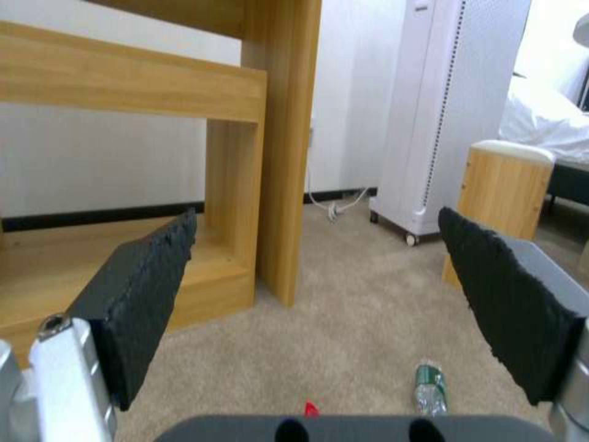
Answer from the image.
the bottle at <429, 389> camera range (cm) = 65.1
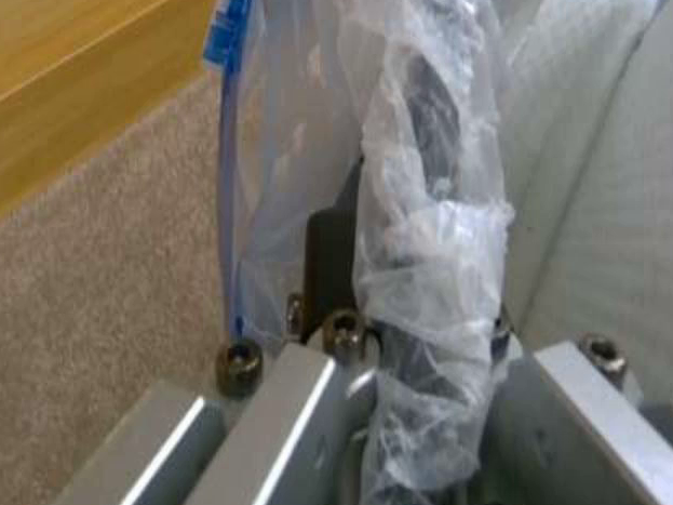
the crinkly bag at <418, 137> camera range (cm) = 10.2
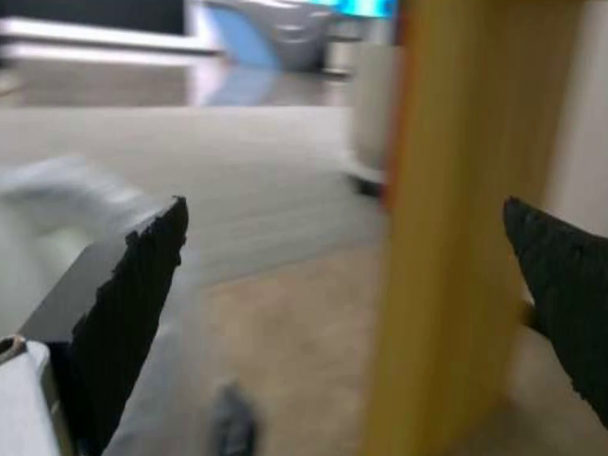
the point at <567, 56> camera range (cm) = 53.5
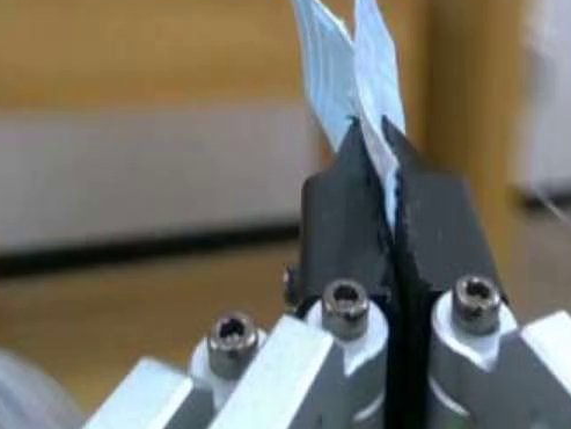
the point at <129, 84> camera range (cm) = 55.8
